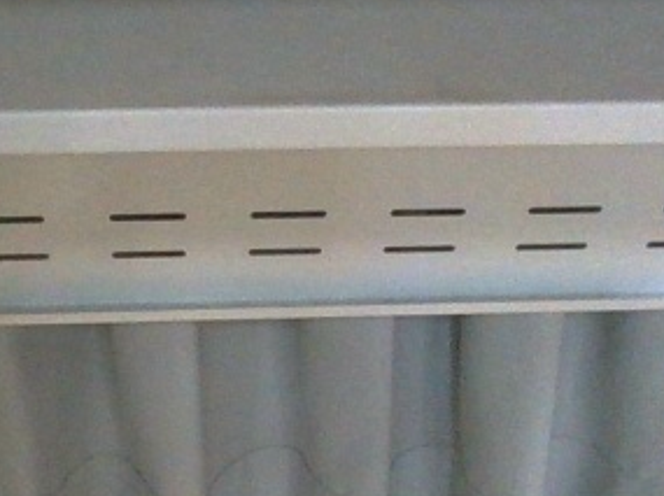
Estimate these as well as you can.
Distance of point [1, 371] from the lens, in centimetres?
64.5 centimetres
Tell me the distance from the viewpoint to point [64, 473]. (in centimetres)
70.1 centimetres
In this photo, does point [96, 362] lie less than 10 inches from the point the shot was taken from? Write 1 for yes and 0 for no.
0
